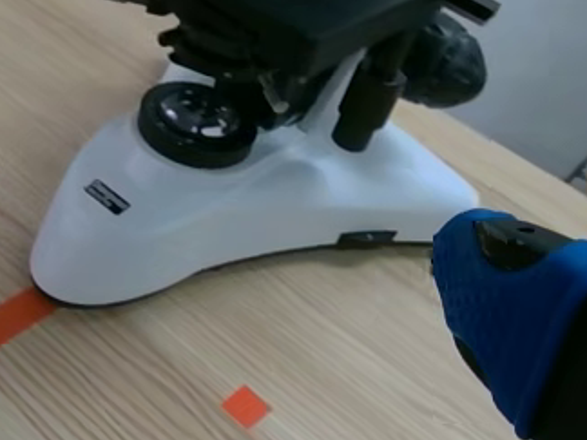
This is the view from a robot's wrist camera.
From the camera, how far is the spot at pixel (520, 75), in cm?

about 154.4 cm

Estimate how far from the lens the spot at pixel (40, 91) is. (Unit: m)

about 0.493 m

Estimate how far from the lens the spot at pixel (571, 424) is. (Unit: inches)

about 3.7 in

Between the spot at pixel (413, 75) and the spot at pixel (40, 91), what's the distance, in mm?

about 264 mm

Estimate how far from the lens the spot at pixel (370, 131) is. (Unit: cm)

about 39.3 cm

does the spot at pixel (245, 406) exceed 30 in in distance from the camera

no

